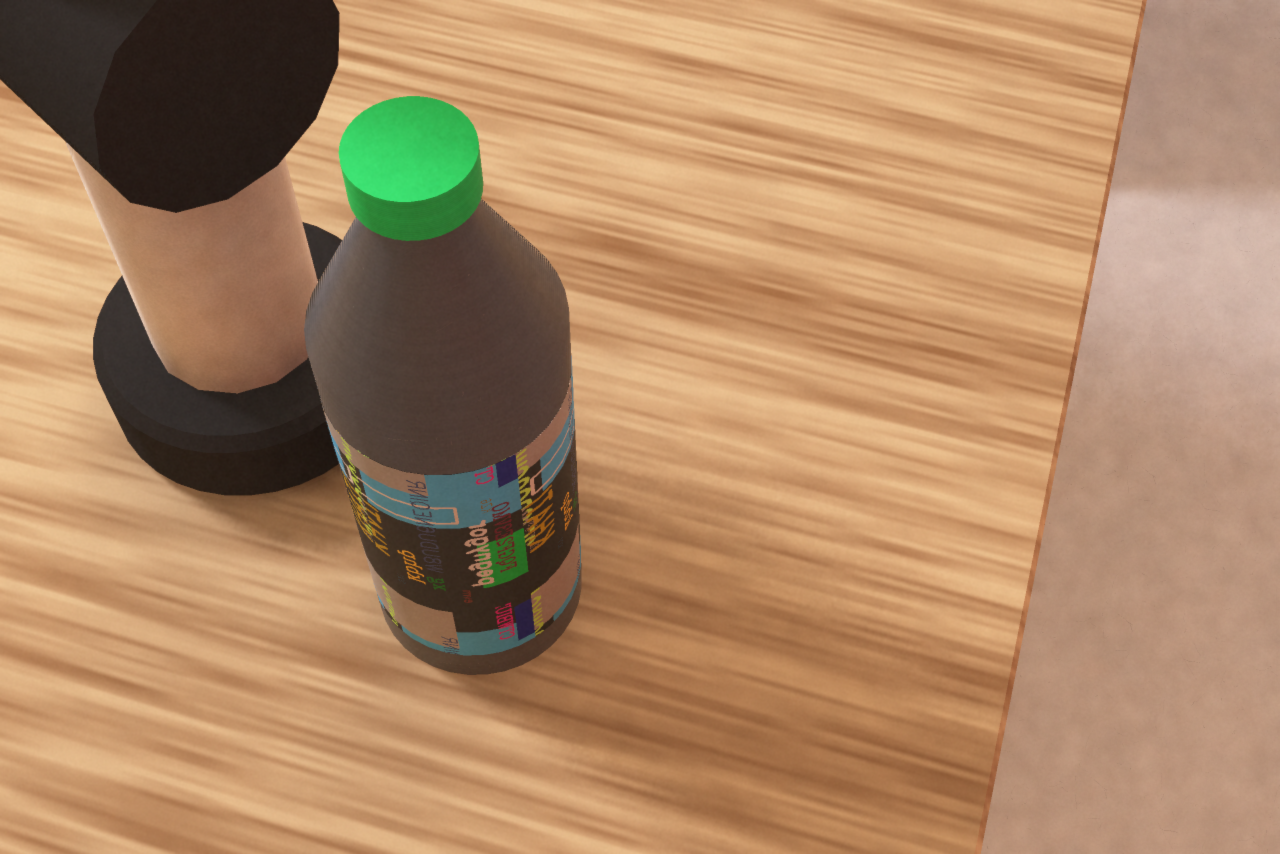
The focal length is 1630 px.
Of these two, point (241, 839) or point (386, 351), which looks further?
point (241, 839)

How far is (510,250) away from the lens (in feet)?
1.245

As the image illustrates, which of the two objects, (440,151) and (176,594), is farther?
(176,594)

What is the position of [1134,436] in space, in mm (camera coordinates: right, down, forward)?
(453, 9, 1490)

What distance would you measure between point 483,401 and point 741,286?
22.1 cm

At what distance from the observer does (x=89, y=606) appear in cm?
51.8

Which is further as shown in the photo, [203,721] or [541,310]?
[203,721]

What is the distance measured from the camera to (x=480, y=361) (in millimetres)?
378

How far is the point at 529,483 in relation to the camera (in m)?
0.422

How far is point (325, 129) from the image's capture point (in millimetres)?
626

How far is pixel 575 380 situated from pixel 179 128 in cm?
19.7

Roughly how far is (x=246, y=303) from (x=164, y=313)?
0.025 meters

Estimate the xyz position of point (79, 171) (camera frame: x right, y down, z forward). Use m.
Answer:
(-0.155, -0.071, 0.451)

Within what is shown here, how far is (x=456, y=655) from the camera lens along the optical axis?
0.495 m

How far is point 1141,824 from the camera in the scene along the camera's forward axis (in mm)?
1297

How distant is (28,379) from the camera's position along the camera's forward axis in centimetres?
56.3

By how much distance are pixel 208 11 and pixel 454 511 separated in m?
0.136

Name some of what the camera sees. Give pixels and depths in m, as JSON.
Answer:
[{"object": "bottle", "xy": [449, 396], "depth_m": 0.380}]
